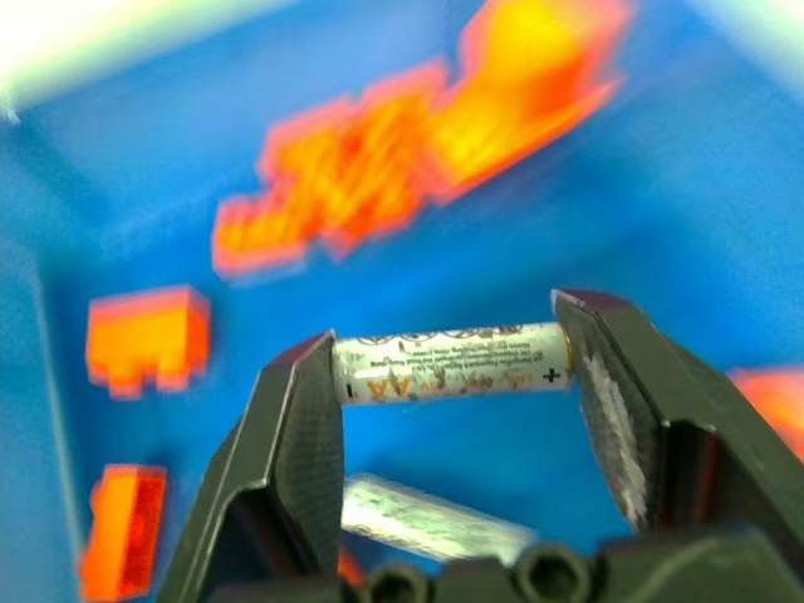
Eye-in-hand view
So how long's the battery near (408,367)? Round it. 5 centimeters.
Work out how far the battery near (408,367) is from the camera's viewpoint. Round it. 10 centimeters.
